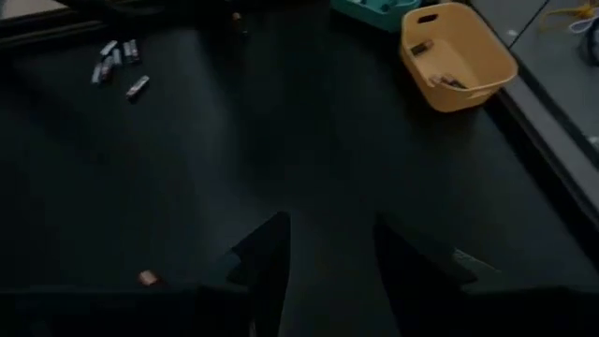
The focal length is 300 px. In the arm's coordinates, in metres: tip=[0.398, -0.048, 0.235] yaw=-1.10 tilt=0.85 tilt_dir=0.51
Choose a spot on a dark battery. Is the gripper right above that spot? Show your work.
Dark battery: pixel (425, 46)
Where the gripper would land: (323, 293)
Error right in the image ≈ 0.169 m
Error up in the image ≈ 0.350 m
Image right, in the arm's axes = (cos(yaw), sin(yaw)) = (cos(-1.10), sin(-1.10)) = (0.454, -0.891)
Image up, in the arm's axes = (-sin(yaw), cos(yaw)) = (0.891, 0.454)
Move = error right × image right + error up × image up = 0.169 × (0.454, -0.891) + 0.350 × (0.891, 0.454) = (0.389, 0.008) m
Goal = tip + move = (0.398, -0.048) + (0.389, 0.008) = (0.787, -0.040) m
Distance to move = √(0.389² + 0.008²) = 0.389 m
Lined up (within 0.02 m)? 0.389 ≥ 0.02, so no
